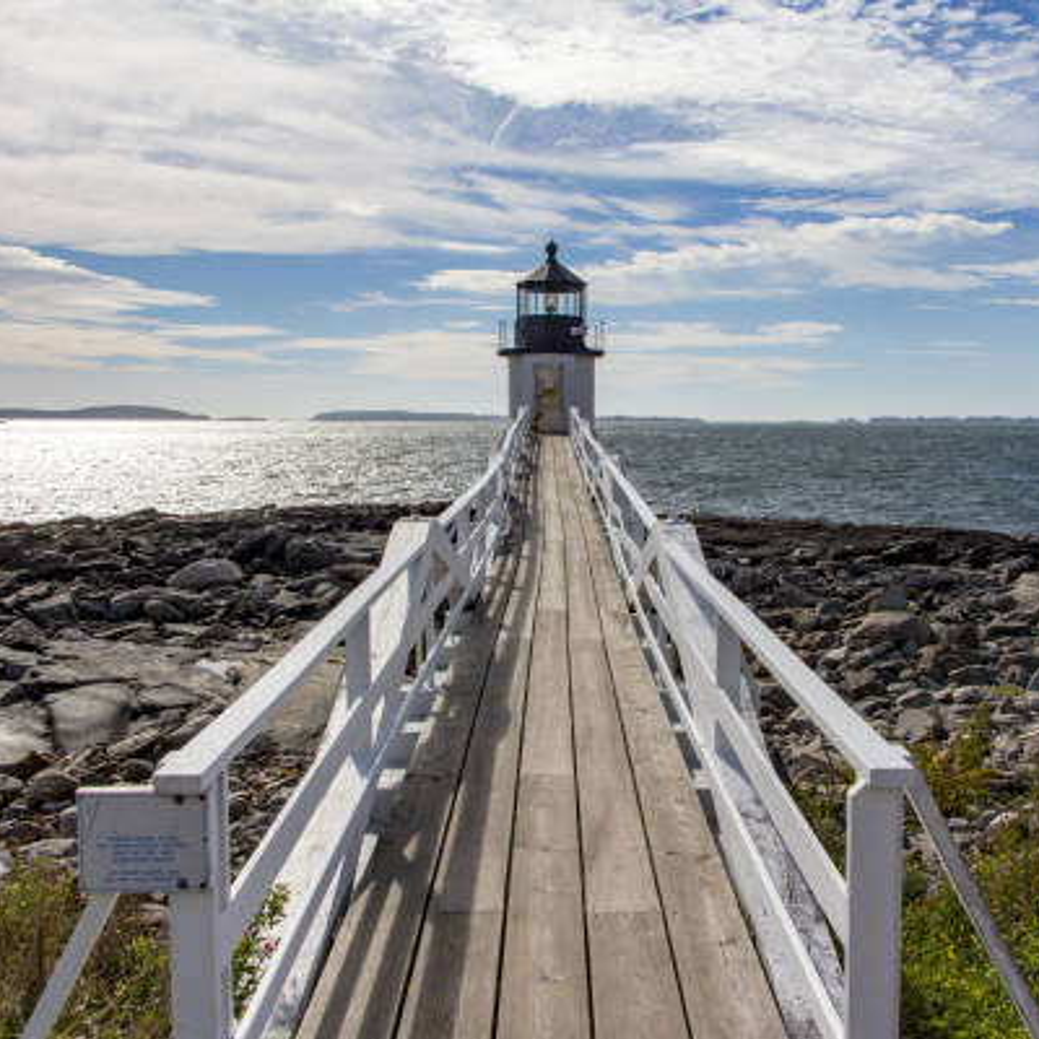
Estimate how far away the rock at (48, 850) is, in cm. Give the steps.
Edges: (20, 850), (75, 850)
True size ≈ 32.5 cm
Apparent size = 75 - 20 = 55 px
Focal length ≈ 980 px
Distance from the camera = focal length · true size / apparent size = 980 · 32.5 / 55 = 579.1 cm
